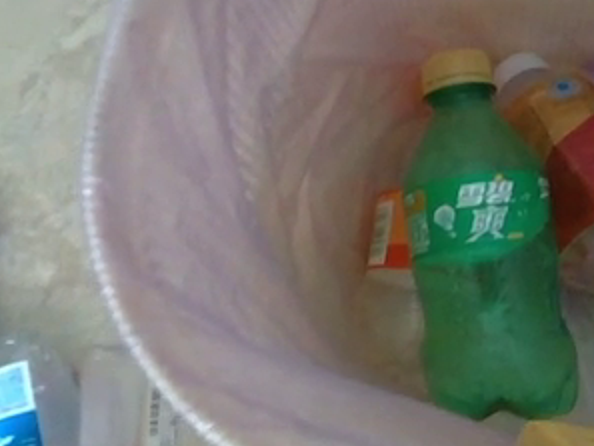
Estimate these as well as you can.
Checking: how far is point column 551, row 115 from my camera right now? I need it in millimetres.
393 millimetres
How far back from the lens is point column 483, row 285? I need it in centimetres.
34.1 centimetres
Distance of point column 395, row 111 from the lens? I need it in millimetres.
424 millimetres
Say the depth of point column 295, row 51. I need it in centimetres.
29.3 centimetres
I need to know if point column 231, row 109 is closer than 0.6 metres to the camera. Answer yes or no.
yes
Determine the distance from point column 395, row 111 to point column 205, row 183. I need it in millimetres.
217 millimetres
